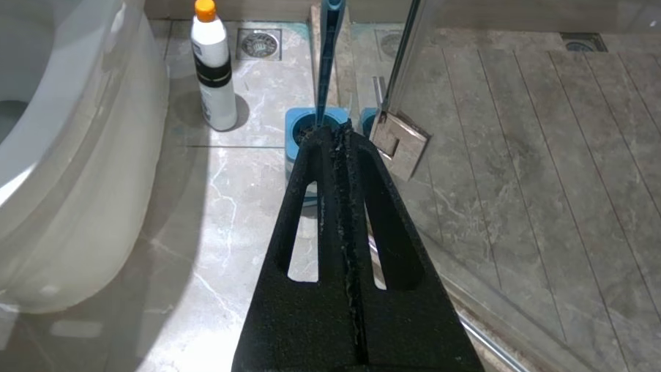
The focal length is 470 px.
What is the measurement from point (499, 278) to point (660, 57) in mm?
373

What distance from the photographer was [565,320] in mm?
626

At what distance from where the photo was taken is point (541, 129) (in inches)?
17.46

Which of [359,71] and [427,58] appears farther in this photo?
[359,71]

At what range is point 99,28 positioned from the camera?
492 mm

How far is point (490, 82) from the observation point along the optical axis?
17.29 inches

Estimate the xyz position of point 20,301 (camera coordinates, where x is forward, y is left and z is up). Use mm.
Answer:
(674, 462, -173)

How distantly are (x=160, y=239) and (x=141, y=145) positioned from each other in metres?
0.173

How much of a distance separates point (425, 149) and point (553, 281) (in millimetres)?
219

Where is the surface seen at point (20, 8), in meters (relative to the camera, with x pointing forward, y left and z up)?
(0.575, 0.405, 0.232)

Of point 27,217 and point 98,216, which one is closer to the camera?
point 27,217

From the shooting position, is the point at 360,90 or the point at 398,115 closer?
the point at 398,115

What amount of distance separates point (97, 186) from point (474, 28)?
0.556 meters

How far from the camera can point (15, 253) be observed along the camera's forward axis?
0.453 metres

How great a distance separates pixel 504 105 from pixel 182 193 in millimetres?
601

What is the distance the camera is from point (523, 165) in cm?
48.5

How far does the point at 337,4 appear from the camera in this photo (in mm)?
498

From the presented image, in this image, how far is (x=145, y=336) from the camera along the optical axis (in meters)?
0.727

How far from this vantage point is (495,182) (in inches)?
20.74

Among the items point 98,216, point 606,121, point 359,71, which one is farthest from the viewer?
point 359,71

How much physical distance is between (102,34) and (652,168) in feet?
1.761

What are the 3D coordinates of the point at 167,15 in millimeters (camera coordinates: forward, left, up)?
(1059, 379, 399)

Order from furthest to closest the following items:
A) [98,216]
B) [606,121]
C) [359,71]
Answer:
[359,71] → [98,216] → [606,121]
